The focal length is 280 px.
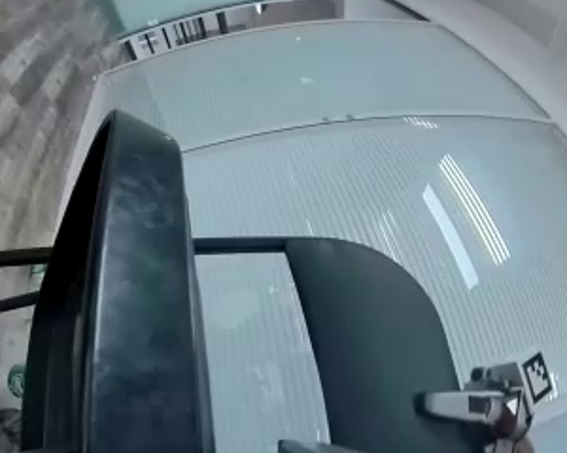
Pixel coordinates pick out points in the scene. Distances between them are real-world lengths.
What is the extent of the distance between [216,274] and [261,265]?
0.125 meters

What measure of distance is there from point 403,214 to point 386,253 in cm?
14.7

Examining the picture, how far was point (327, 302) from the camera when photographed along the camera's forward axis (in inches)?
15.05

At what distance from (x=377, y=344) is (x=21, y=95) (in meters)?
1.279

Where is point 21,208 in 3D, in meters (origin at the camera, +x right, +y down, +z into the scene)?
(-0.786, -0.115, 0.671)

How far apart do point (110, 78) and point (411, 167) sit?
5.391ft

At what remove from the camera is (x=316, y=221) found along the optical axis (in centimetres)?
83.4

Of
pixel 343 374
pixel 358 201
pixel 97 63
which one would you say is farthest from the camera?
pixel 97 63

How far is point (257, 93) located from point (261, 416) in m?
1.179

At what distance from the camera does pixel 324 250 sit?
0.437 meters

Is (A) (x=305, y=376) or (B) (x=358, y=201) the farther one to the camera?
(B) (x=358, y=201)

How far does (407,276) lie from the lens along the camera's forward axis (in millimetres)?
426

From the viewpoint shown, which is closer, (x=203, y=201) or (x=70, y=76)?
(x=203, y=201)

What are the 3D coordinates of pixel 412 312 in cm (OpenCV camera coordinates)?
(18.2, 10.8, 38.7)

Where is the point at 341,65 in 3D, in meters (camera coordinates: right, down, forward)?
(0.281, -0.729, 1.334)

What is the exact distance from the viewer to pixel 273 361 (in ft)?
2.045

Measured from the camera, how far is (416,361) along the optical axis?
0.345 meters

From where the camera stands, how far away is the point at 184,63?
1464 millimetres

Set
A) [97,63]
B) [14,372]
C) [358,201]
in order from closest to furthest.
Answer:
[14,372], [358,201], [97,63]

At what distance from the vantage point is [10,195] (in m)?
0.629

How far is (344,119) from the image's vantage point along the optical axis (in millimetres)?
1092

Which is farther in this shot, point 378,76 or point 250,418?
point 378,76

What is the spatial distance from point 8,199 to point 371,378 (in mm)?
1002
